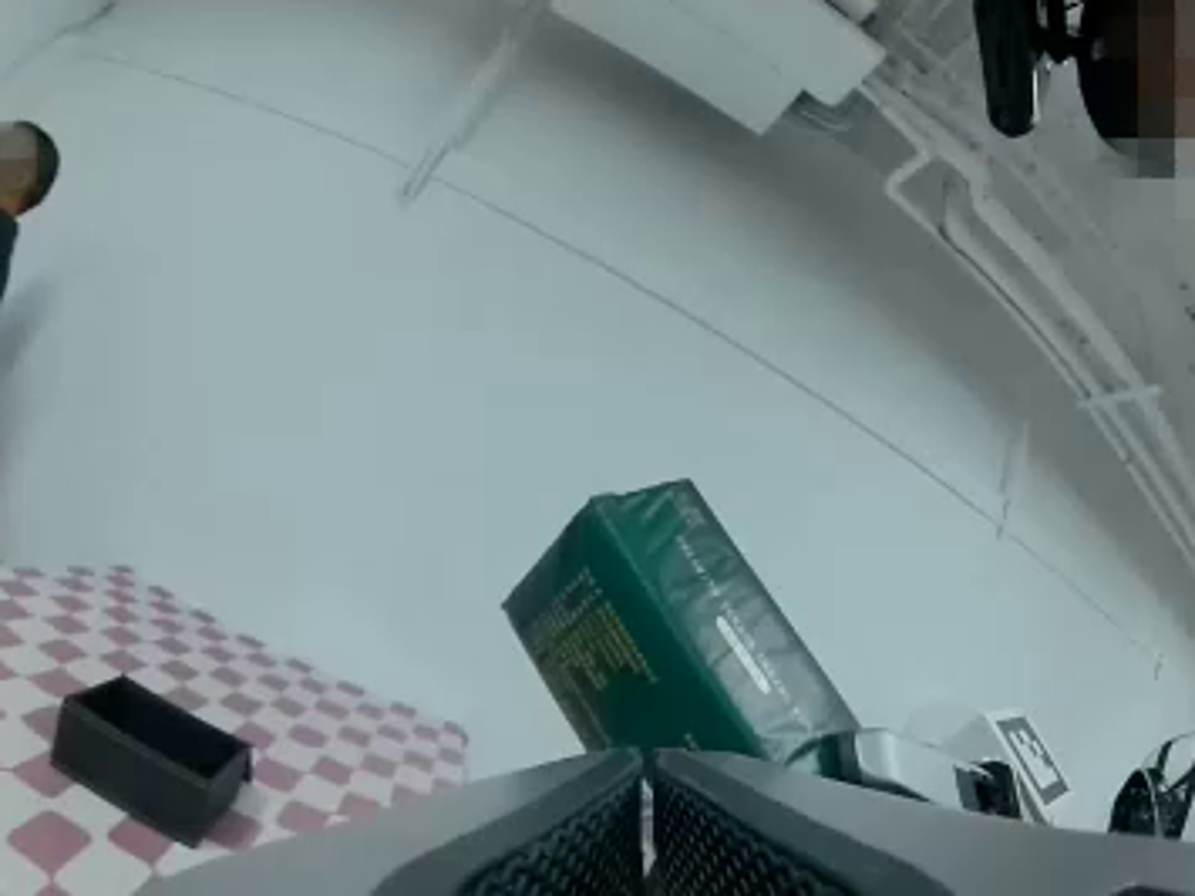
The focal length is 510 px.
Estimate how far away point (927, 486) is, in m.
1.786
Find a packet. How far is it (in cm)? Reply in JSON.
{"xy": [664, 634], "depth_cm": 16.0}
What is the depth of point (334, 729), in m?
0.859
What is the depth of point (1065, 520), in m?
2.102
